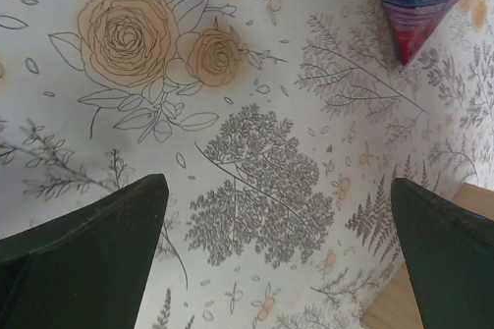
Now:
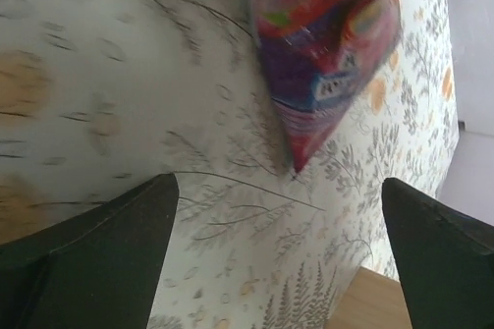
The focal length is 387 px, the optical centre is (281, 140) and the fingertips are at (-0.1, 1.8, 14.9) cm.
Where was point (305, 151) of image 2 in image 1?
[410, 45]
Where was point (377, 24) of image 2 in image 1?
out of view
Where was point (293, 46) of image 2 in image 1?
out of view
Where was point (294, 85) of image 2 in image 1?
out of view
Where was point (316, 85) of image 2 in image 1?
out of view
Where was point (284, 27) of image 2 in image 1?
out of view
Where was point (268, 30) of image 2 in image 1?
out of view
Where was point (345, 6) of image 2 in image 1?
out of view
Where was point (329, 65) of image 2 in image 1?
out of view
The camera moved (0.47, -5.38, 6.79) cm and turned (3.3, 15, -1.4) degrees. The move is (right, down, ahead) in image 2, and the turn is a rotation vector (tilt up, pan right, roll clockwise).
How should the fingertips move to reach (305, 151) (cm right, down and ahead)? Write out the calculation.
Same point in image 1: (410, 45)
Lens distortion: small
Corrected for the turn = (410, 45) rotated by (-3.3, -15, 1.4) degrees = (305, 74)
Disparity in y = 74 - 151 = -77 px
Pixels from centre = 74 - 140 = -66 px
Depth = (focal length · move down - pixels from centre · move ahead) / disparity = (387 · (-5.38) - (-66) · 6.79) / (-77) = (-2082.06 - (-448.14)) / (-77) = -1633.92 / (-77) = 21.2 cm
Right of the camera = (x - centre x) · depth / focal length = (305 - 281) · 21.2 / 387 = 1.3 cm
Down from the camera = (y - centre y) · depth / focal length = (151 - 140) · 21.2 / 387 = 0.6 cm
From the fingertips = (right, down, depth) - fingertips = (1.3, 0.6, 21.2) - (-0.1, 1.8, 14.9) = (1.4, -1.2, 6.3) cm
Is that point where the fingertips would close? no
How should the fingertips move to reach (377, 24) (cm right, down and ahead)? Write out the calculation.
Same point in image 1: out of view, so can't triangulate
Depth by eye ≈ 18.8 cm
Right of the camera = (x - centre x) · depth / focal length = (377 - 281) · 18.8 / 387 = 4.7 cm
Down from the camera = (y - centre y) · depth / focal length = (24 - 140) · 18.8 / 387 = -5.6 cm
From the fingertips = (right, down, depth) - fingertips = (4.7, -5.6, 18.8) - (-0.1, 1.8, 14.9) = (4.8, -7.4, 3.9) cm
Is that point where the fingertips would close? no
